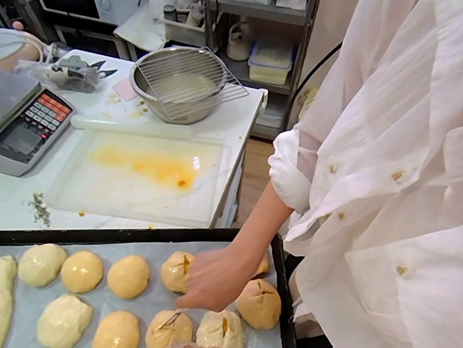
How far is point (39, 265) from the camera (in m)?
0.50
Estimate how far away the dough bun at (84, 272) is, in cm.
50.7
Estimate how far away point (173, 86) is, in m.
0.72
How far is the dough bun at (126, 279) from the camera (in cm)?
50.5
